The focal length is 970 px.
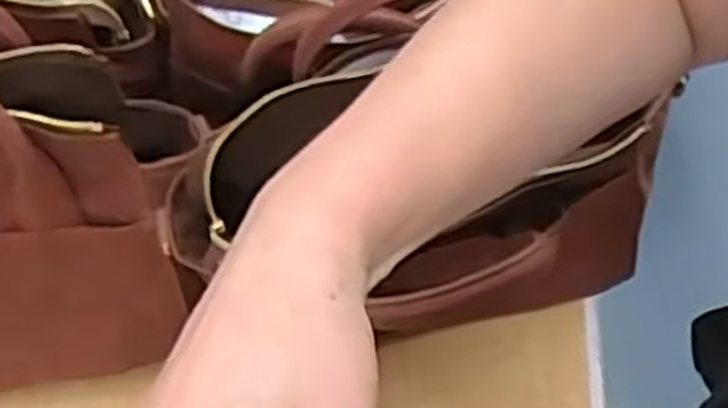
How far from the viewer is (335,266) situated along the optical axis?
0.279m

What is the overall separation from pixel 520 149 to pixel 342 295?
3.35 inches

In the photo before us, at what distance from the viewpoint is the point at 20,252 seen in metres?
0.559

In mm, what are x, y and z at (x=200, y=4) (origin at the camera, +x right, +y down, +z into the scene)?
(-95, -116, 574)

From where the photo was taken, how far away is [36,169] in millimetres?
540

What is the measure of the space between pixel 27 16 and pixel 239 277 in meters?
0.372

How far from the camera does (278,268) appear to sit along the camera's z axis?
0.901 ft

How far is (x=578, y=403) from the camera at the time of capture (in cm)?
60.5

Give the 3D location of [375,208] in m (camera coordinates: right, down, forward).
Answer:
(0.004, 0.001, 0.288)

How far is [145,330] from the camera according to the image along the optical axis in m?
0.587

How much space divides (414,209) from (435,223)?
0.017 meters

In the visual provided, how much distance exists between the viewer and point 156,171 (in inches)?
21.12

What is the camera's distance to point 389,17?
0.506 metres

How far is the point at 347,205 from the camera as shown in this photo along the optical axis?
28.6cm

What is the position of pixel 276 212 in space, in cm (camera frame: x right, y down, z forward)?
(-2.5, 0.3, 28.6)
